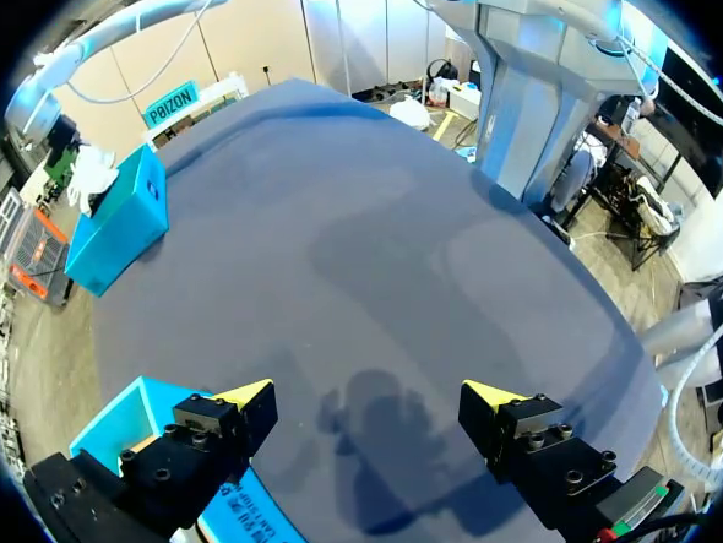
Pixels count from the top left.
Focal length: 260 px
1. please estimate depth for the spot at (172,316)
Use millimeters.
373 millimeters, roughly.
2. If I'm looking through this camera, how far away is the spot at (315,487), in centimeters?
23.8 centimeters from the camera.
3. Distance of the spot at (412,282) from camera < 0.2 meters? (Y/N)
N.
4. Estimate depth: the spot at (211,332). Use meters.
I'd say 0.354 meters.
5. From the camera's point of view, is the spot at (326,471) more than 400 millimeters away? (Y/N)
N.
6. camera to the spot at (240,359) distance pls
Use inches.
13.0 inches or so.
